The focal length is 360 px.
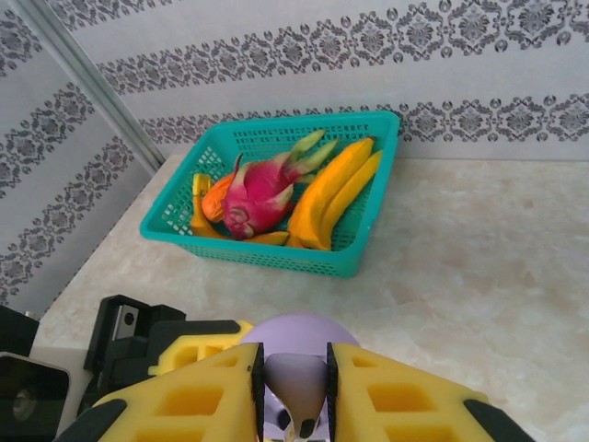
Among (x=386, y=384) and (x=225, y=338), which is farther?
(x=225, y=338)

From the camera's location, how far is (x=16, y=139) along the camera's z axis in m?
0.63

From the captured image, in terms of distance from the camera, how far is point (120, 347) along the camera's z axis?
16.9 centimetres

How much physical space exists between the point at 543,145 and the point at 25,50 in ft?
2.79

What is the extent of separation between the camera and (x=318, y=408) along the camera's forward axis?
0.298 feet

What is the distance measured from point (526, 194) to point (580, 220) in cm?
6.8

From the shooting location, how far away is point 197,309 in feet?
1.78

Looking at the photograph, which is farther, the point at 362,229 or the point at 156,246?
the point at 156,246

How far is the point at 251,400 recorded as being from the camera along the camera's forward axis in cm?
7.2

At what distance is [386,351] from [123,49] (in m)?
0.67

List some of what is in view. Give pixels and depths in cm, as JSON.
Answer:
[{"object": "pale purple earbud", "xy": [296, 373], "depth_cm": 9.0}]

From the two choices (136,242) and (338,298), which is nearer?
(338,298)

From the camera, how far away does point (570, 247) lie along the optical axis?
42.1cm

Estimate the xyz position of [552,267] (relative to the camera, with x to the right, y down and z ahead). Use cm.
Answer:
(29.8, 4.9, 41.3)

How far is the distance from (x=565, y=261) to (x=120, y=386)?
465 mm

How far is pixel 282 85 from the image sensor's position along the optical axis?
58.3cm

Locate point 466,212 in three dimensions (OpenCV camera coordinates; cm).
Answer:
(23.7, -1.7, 49.7)

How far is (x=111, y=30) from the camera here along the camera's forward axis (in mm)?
626
